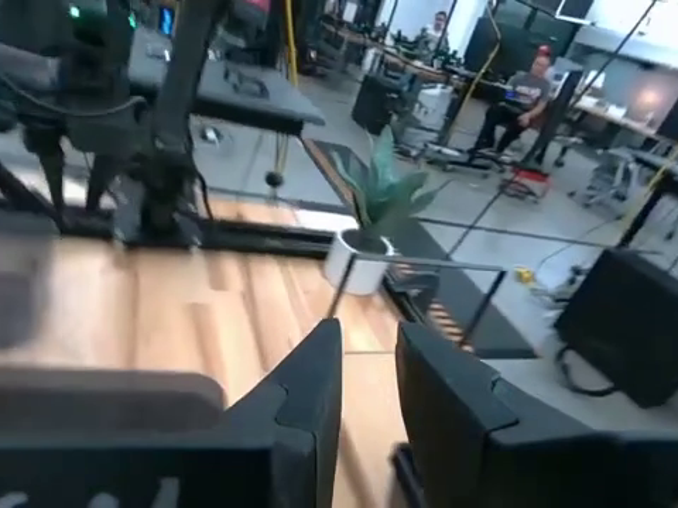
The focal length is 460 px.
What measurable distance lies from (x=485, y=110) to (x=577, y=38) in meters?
1.112

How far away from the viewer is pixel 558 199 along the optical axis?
4.717 metres

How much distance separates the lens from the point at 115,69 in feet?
1.325

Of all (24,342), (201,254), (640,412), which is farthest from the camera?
(640,412)

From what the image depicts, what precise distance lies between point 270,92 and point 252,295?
2.025 feet

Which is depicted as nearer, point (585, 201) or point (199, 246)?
point (199, 246)

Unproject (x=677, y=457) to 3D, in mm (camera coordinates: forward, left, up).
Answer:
(36, -27, -16)

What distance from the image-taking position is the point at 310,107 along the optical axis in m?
1.078

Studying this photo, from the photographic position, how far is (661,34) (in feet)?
13.597

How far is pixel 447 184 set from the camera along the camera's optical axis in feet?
12.977

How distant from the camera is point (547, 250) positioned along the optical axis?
133.73 inches

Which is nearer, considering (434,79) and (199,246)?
(199,246)

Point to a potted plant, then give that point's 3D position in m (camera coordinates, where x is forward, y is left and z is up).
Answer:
(367,191), at (0.674, -0.042, 0.092)

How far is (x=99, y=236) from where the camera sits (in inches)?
25.51

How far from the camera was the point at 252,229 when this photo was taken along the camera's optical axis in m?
0.771

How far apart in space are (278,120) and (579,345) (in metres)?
2.068

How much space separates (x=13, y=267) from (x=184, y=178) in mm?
236

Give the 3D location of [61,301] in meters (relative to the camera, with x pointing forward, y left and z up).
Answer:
(0.528, 0.325, -0.055)

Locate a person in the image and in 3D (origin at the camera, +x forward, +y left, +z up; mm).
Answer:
(531, 85), at (4247, -1778, 1558)
